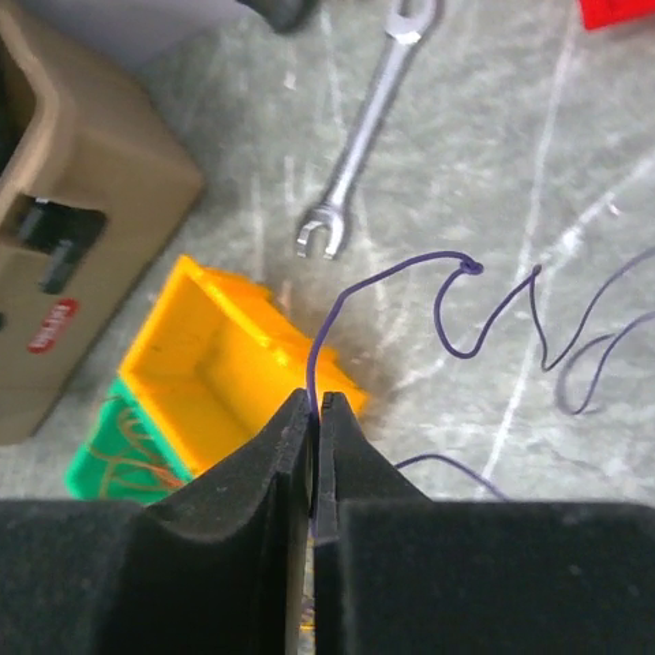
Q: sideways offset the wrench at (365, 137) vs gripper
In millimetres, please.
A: About 25 millimeters right.
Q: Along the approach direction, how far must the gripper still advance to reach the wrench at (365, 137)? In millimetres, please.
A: Approximately 336 millimeters.
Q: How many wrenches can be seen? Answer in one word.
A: One
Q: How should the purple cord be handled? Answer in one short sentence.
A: Keep a firm grip on it and move slowly so its loose loops don't tangle or snag.
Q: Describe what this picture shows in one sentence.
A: A dark gripper holds a thin purple cord above a scuffed grey surface, with a metal wrench, yellow and green bins, and a brown case with a black latch nearby.
